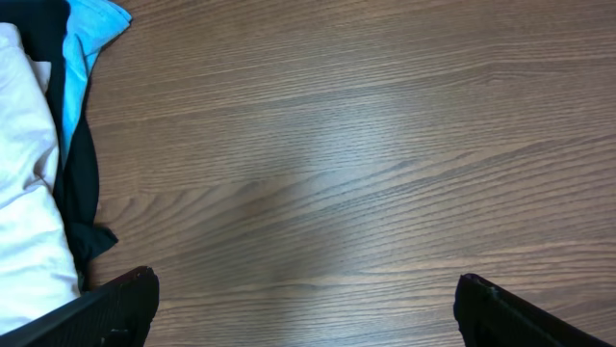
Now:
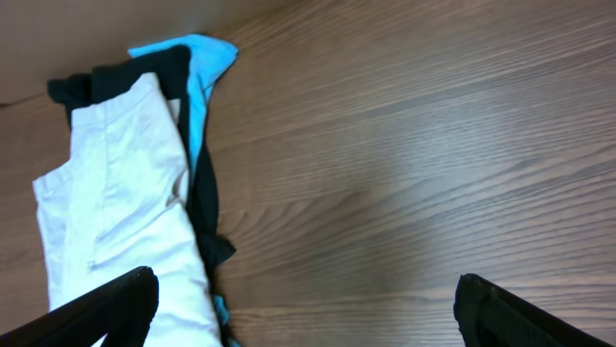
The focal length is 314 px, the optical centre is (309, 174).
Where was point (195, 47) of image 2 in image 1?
[76, 4]
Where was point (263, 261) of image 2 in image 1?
[149, 252]
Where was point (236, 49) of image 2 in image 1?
[129, 15]
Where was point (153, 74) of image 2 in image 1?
[12, 26]
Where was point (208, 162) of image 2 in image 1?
[88, 140]
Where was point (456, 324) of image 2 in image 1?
[339, 307]
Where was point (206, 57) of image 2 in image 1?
[90, 18]
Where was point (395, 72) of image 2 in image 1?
[299, 67]
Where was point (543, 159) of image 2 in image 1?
[418, 161]
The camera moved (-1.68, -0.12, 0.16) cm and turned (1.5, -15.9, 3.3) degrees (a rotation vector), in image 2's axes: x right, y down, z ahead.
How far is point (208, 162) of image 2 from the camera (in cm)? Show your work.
Same point in image 1: (88, 140)
Lens distortion: small
Corrected for the turn = (88, 140) rotated by (-1.5, 15.9, -3.3) degrees = (199, 161)
Disparity in x = 199 - 208 = -9 px, too small to triangulate
Estimated depth ~ 42.6 cm
